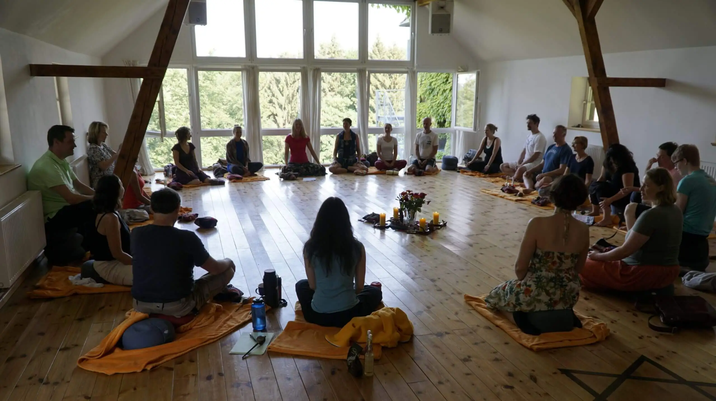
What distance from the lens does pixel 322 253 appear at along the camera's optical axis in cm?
293

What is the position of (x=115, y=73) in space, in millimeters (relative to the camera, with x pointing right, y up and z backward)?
(-2337, 1224, -4898)

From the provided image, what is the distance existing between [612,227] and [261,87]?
6.98 meters

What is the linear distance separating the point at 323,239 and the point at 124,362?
1.29m

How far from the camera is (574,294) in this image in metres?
3.11

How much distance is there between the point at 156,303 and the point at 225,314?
49 centimetres

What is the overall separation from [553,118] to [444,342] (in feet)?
22.7

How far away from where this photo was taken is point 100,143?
6094 millimetres

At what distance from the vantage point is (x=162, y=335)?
300 centimetres

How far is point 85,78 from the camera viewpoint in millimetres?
7879

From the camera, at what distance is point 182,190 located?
25.6 ft

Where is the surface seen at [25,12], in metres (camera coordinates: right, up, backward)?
(-2.85, 1.61, -4.35)

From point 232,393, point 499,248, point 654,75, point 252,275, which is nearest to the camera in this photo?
point 232,393

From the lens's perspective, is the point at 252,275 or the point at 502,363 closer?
the point at 502,363

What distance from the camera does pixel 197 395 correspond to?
2578mm

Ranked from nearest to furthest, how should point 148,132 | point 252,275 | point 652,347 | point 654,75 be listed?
1. point 652,347
2. point 252,275
3. point 654,75
4. point 148,132

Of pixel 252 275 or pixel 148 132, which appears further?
pixel 148 132

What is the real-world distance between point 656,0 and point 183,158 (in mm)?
6799

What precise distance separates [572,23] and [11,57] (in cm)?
705

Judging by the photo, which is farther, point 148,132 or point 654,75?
point 148,132

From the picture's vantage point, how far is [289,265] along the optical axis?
4.45 meters

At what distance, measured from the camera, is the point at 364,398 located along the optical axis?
2.56 m

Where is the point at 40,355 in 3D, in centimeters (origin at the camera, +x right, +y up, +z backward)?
(-185, -90, -296)
